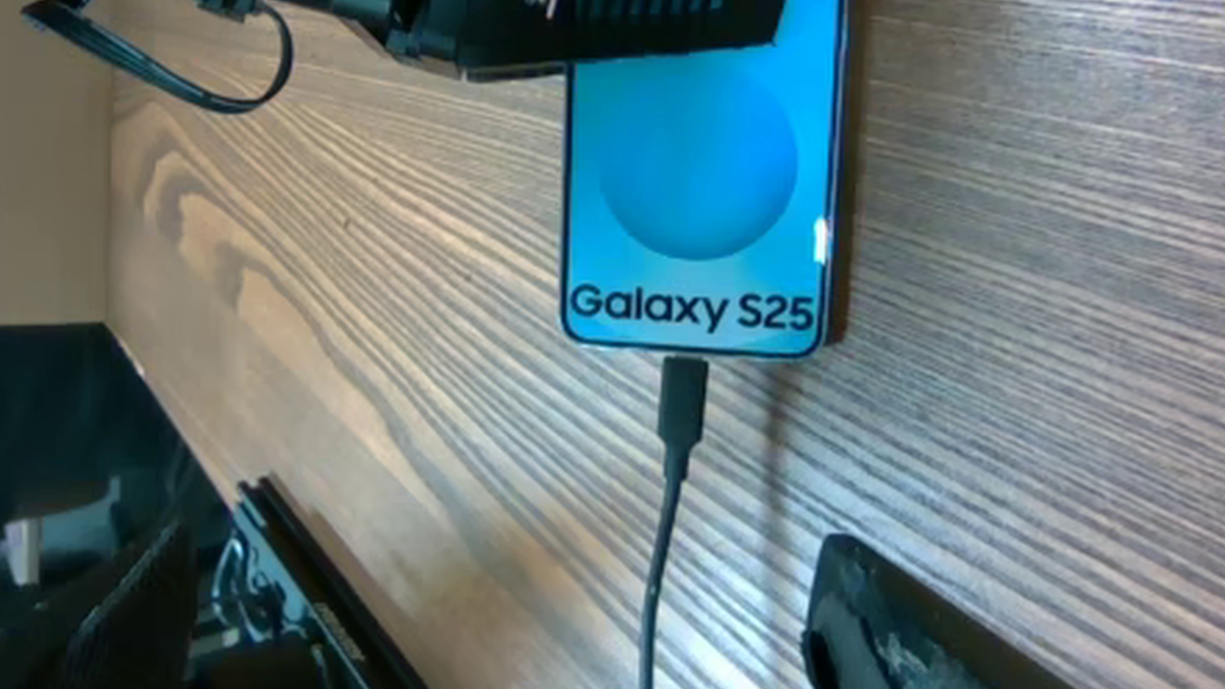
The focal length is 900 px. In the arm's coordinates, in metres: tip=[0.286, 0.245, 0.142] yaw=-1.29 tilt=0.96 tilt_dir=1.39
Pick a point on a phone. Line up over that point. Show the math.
Phone: at (698, 245)
Where the gripper would land: (1076, 387)
Error right in the picture ≈ -0.081 m
Error up in the picture ≈ 0.026 m
Picture right, in the arm's axes = (cos(yaw), sin(yaw)) = (cos(-1.29), sin(-1.29)) = (0.277, -0.961)
Picture up, in the arm's axes = (-sin(yaw), cos(yaw)) = (0.961, 0.277)
Move = error right · picture right + error up · picture up = -0.081 · (0.277, -0.961) + 0.026 · (0.961, 0.277) = (0.003, 0.085) m
New position = tip + move = (0.286, 0.245) + (0.003, 0.085) = (0.289, 0.330) m
Distance to move = √(0.003² + 0.085²) = 0.085 m
Lined up before moving (within 0.02 m)? 0.085 ≥ 0.02, so no
